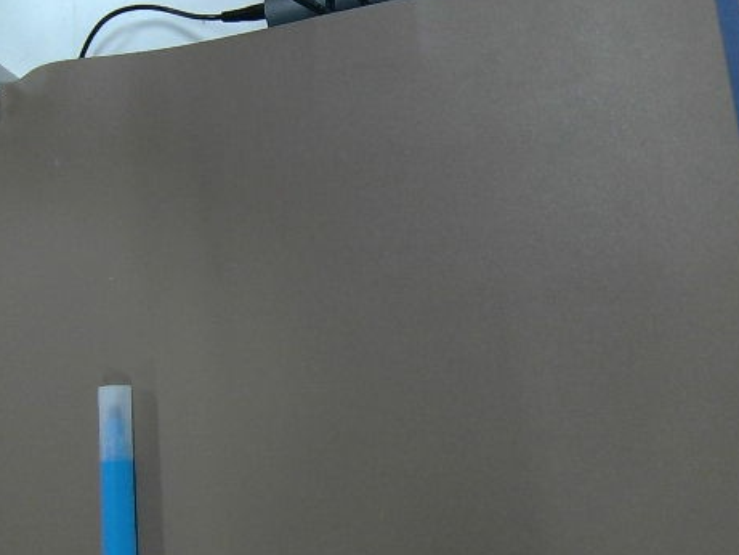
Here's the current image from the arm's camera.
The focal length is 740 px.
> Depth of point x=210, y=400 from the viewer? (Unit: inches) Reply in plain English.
Relative to the camera, point x=210, y=400 sits at a depth of 14in.
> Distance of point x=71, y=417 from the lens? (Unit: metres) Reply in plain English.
The depth of point x=71, y=417 is 0.36m.
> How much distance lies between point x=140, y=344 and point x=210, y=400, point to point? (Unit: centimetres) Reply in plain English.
The direct distance between point x=140, y=344 and point x=210, y=400 works out to 5cm.
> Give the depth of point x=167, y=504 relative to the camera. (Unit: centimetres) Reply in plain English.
Relative to the camera, point x=167, y=504 sits at a depth of 34cm.
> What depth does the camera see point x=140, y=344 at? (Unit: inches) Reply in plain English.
Point x=140, y=344 lies at roughly 14in from the camera.
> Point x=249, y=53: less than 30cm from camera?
Nope.
